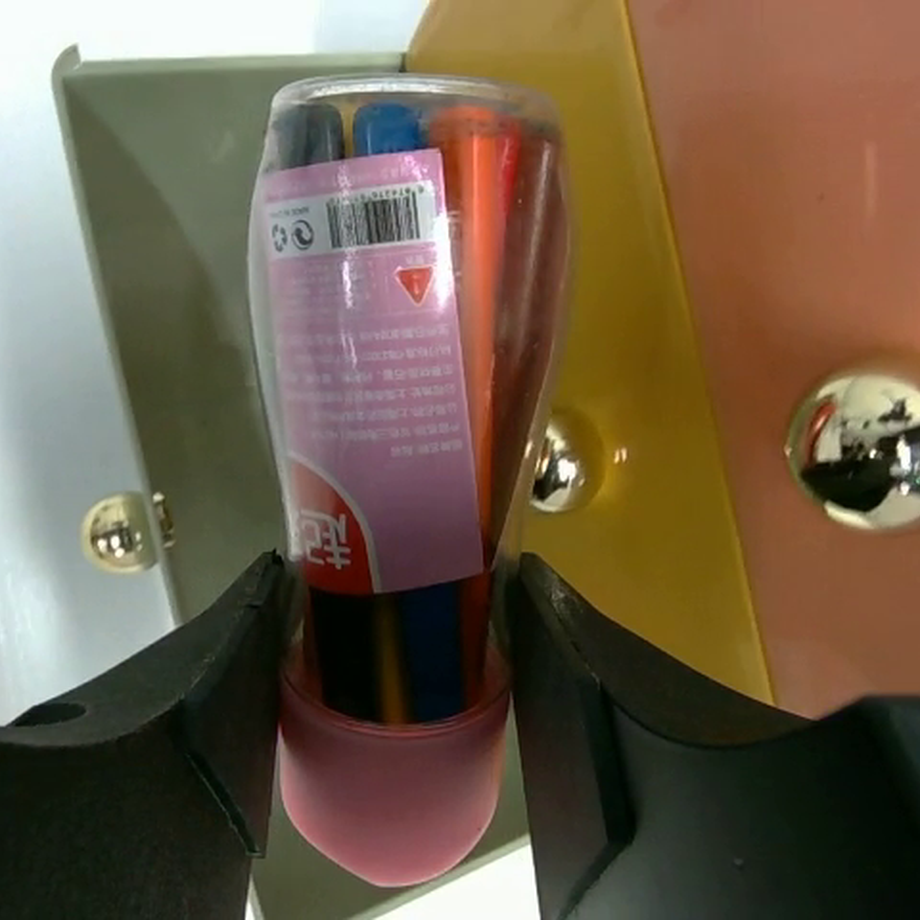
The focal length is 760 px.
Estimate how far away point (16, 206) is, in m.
0.25
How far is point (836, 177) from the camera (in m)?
0.10
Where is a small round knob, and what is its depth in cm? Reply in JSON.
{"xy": [894, 449], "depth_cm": 8.7}
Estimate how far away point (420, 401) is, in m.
0.10
